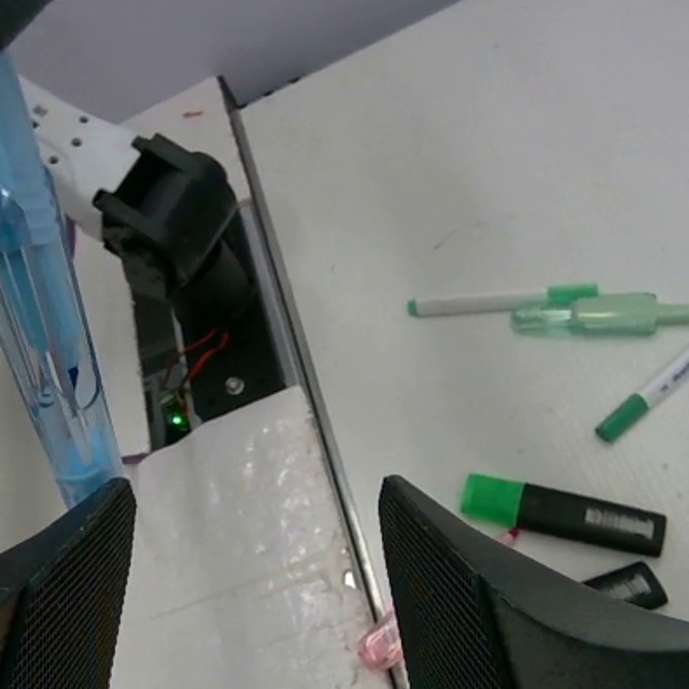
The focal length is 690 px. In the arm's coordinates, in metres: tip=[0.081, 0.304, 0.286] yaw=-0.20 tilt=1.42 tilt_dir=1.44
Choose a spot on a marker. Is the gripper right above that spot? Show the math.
Marker: at (630, 410)
Spot straight below the gripper: (459, 663)
Gap right in the picture ≈ 0.115 m
Gap up in the picture ≈ 0.129 m
Picture right, in the arm's axes = (cos(yaw), sin(yaw)) = (cos(-0.20), sin(-0.20)) = (0.980, -0.199)
Picture up, in the arm's axes = (-sin(yaw), cos(yaw)) = (0.199, 0.980)
Move = gap right × picture right + gap up × picture up = 0.115 × (0.980, -0.199) + 0.129 × (0.199, 0.980) = (0.138, 0.104) m
Target = tip + move = (0.081, 0.304) + (0.138, 0.104) = (0.219, 0.408) m
Distance to move = √(0.138² + 0.104²) = 0.173 m
Lined up (within 0.02 m)? 0.173 ≥ 0.02, so no
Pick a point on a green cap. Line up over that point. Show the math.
Green cap: at (491, 497)
Spot straight below the gripper: (459, 663)
Gap right in the picture ≈ 0.032 m
Gap up in the picture ≈ 0.086 m
Picture right, in the arm's axes = (cos(yaw), sin(yaw)) = (cos(-0.20), sin(-0.20)) = (0.980, -0.199)
Picture up, in the arm's axes = (-sin(yaw), cos(yaw)) = (0.199, 0.980)
Move = gap right × picture right + gap up × picture up = 0.032 × (0.980, -0.199) + 0.086 × (0.199, 0.980) = (0.048, 0.078) m
Target = tip + move = (0.081, 0.304) + (0.048, 0.078) = (0.129, 0.382) m
Distance to move = √(0.048² + 0.078²) = 0.092 m
Lined up already (within 0.02 m)? 0.092 ≥ 0.02, so no
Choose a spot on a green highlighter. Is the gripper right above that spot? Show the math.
Green highlighter: at (630, 314)
Spot straight below the gripper: (459, 663)
Gap right in the picture ≈ 0.131 m
Gap up in the picture ≈ 0.192 m
Picture right, in the arm's axes = (cos(yaw), sin(yaw)) = (cos(-0.20), sin(-0.20)) = (0.980, -0.199)
Picture up, in the arm's axes = (-sin(yaw), cos(yaw)) = (0.199, 0.980)
Move = gap right × picture right + gap up × picture up = 0.131 × (0.980, -0.199) + 0.192 × (0.199, 0.980) = (0.167, 0.162) m
Target = tip + move = (0.081, 0.304) + (0.167, 0.162) = (0.248, 0.466) m
Distance to move = √(0.167² + 0.162²) = 0.233 m
Lined up (within 0.02 m)? 0.233 ≥ 0.02, so no
